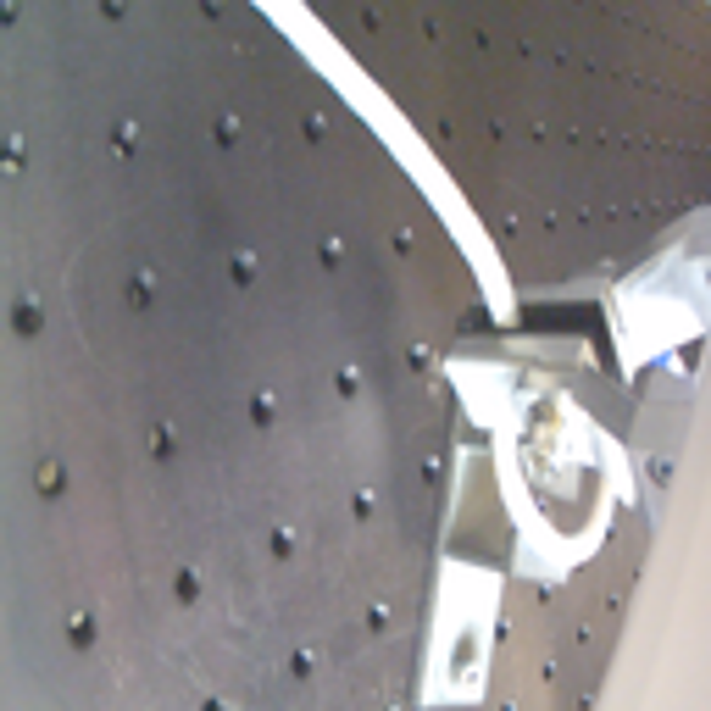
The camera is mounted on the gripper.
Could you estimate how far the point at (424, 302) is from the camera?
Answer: 170 mm
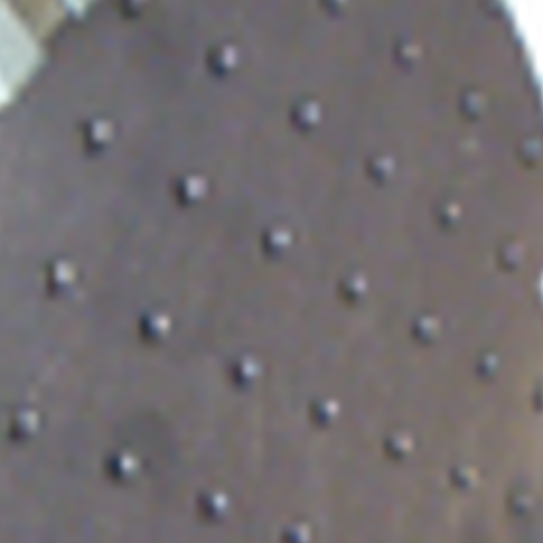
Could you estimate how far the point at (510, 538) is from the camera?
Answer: 291 mm
